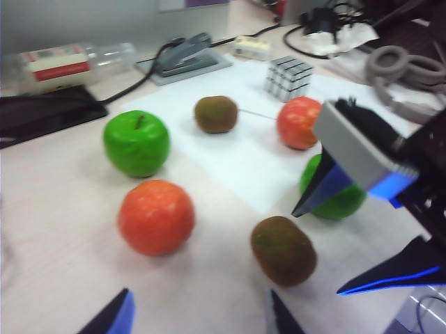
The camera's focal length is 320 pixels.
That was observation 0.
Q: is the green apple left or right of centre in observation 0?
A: Left.
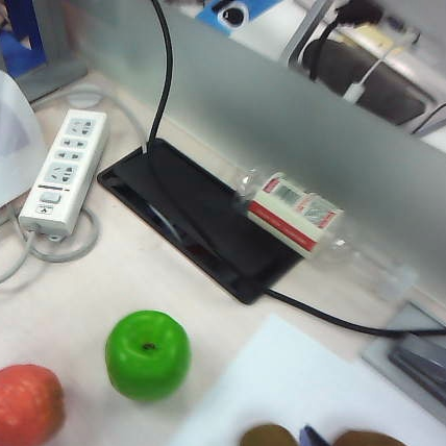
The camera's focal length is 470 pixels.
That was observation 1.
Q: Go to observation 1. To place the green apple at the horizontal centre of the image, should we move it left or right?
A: Right.
